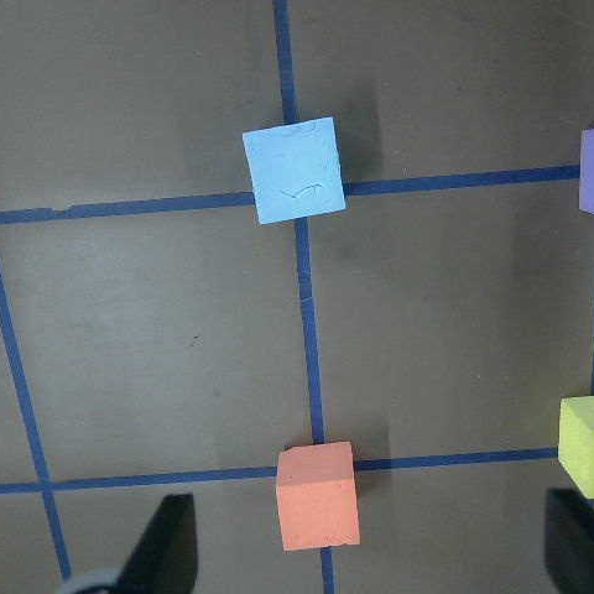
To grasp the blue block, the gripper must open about 5.7 cm.
